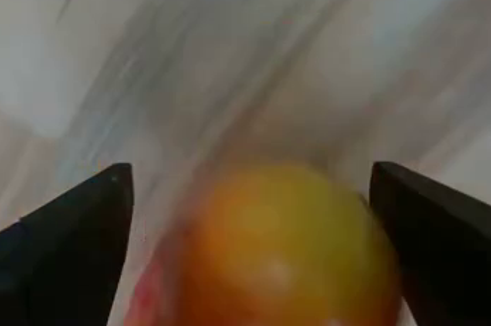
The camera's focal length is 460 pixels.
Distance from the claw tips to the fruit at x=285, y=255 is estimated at 1.1 inches.
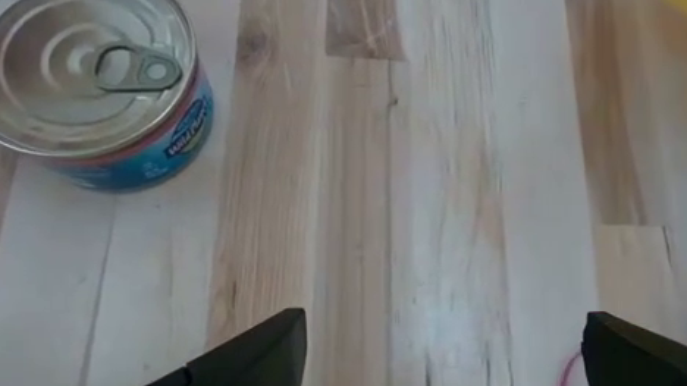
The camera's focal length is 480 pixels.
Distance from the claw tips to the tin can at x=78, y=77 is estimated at 6.8 inches.
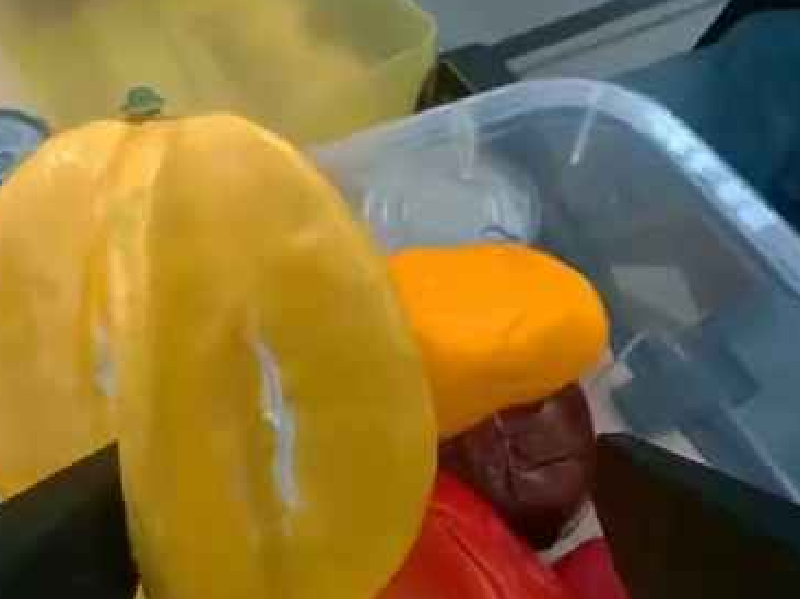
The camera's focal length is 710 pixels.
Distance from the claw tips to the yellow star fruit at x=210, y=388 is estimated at 1.3 inches.
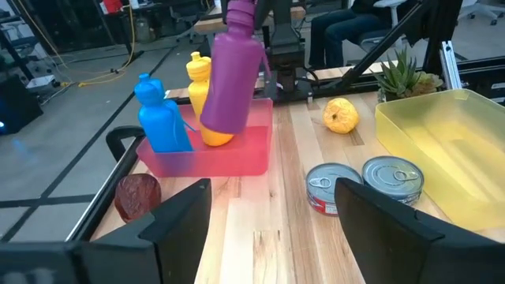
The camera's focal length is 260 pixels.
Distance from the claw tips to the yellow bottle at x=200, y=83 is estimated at 16.6 inches.
